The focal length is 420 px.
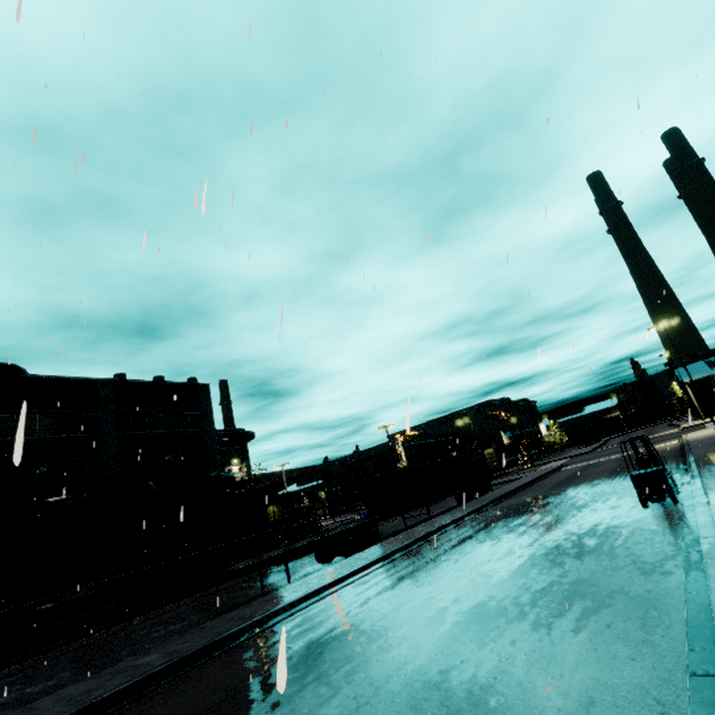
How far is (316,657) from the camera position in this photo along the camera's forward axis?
912 cm

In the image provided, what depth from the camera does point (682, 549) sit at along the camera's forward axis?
9183 millimetres

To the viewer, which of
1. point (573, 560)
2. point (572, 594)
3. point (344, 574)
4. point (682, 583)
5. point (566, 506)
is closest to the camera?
point (682, 583)

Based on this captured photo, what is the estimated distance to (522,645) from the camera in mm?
6925

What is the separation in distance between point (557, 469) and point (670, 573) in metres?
38.8

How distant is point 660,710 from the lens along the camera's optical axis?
4529 mm

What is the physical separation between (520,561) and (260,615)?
7930mm

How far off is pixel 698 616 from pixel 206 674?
32.6 feet

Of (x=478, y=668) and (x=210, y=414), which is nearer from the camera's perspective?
(x=478, y=668)

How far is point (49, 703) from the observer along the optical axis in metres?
10.4

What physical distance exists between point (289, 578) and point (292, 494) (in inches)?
1304

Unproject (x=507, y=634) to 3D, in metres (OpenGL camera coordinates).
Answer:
(2.65, -4.85, -7.53)

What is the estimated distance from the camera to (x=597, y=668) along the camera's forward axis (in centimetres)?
566

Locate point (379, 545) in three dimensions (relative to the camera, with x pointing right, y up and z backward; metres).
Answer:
(1.18, -9.44, -21.58)

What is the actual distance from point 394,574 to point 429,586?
10.6ft

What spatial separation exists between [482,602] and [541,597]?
4.45ft

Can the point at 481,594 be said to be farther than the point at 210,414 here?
No

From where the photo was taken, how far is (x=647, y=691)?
4885 mm

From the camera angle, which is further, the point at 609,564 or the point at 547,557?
the point at 547,557

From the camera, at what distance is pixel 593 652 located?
19.9 feet

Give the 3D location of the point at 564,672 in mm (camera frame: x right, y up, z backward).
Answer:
(2808, -4251, -5799)

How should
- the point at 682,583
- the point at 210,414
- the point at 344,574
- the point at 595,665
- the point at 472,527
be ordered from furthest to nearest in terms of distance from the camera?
the point at 210,414 → the point at 472,527 → the point at 344,574 → the point at 682,583 → the point at 595,665

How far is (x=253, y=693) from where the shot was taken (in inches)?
324
